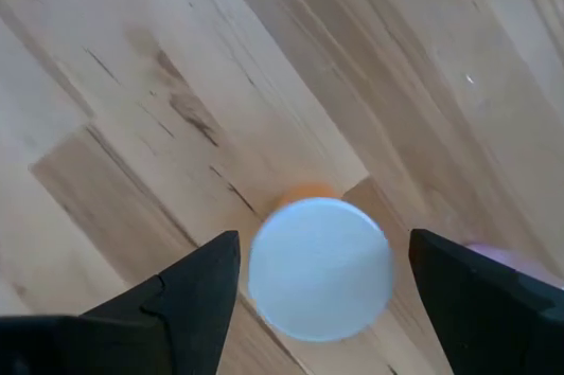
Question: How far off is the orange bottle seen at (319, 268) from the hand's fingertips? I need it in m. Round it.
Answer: 0.02

